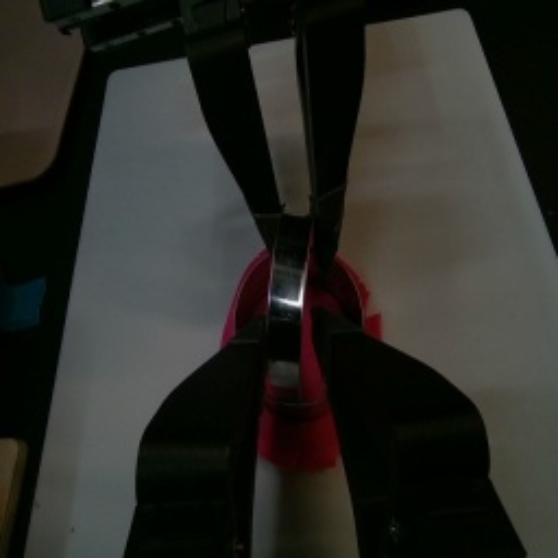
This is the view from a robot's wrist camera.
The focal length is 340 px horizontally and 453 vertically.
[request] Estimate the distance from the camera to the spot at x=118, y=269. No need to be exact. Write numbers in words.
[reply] Nineteen centimetres
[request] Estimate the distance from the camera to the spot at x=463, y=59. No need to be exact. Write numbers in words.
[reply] Twenty-one centimetres
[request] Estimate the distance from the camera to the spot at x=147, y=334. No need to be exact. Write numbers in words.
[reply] Eighteen centimetres
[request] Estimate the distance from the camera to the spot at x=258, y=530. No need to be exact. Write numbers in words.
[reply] Fifteen centimetres
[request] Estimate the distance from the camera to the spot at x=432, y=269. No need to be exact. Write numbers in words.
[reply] Seventeen centimetres
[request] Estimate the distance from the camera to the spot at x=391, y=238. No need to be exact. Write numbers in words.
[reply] Eighteen centimetres
